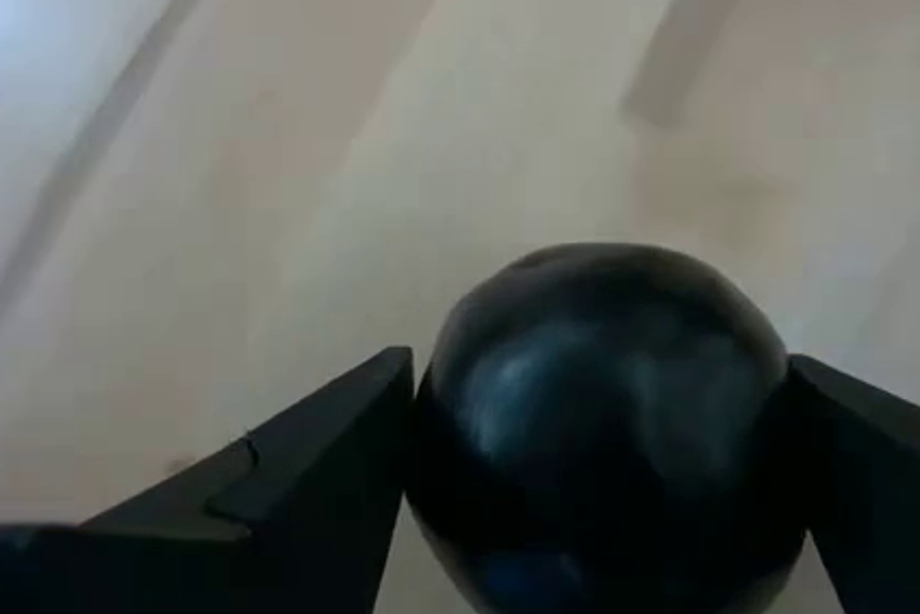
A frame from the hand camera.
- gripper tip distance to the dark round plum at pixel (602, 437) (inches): 1.1
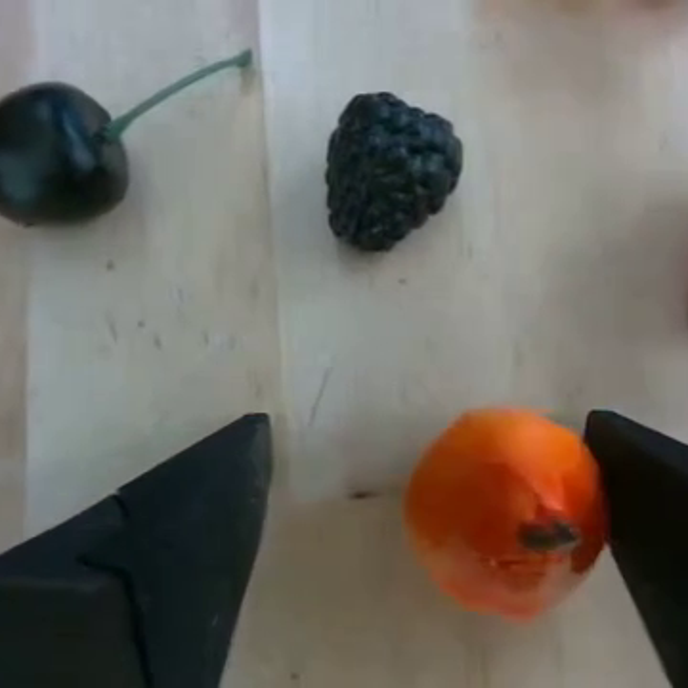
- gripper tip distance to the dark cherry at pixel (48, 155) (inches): 3.1
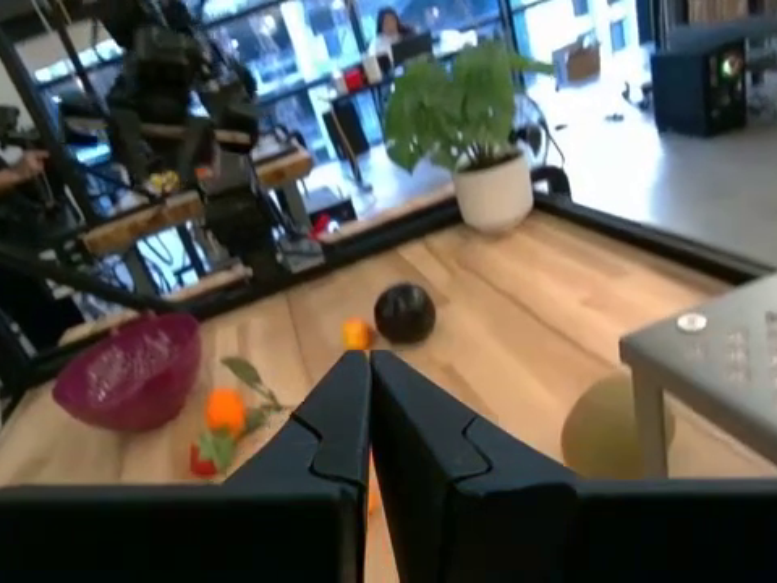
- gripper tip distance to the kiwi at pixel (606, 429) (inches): 9.2
